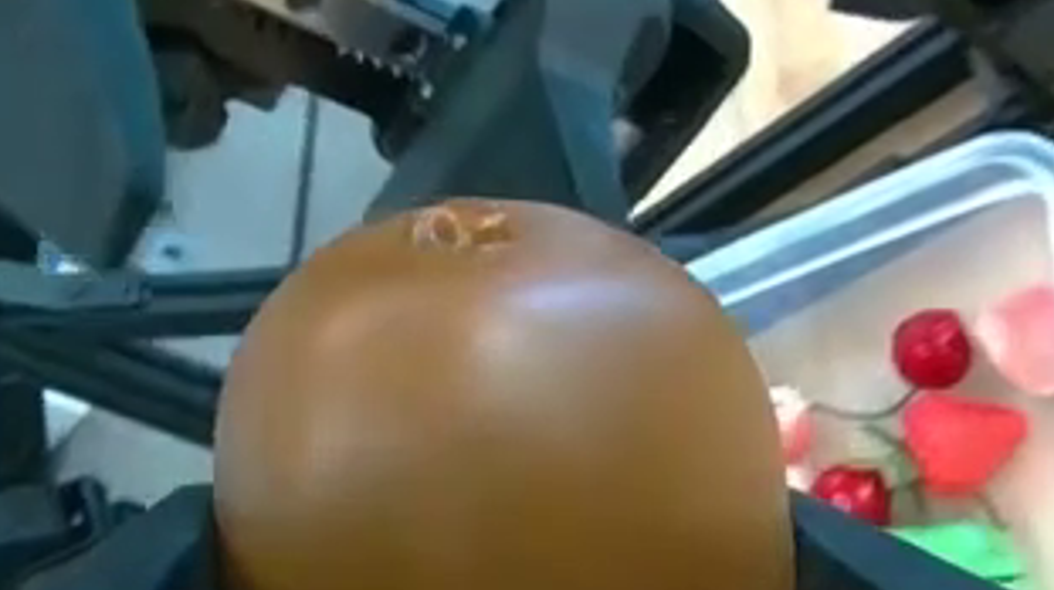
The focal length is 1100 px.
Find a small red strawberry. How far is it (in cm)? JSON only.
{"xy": [964, 432], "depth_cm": 31.9}
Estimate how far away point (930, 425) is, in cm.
32.6
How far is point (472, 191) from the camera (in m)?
0.155
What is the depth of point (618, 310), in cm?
8.2
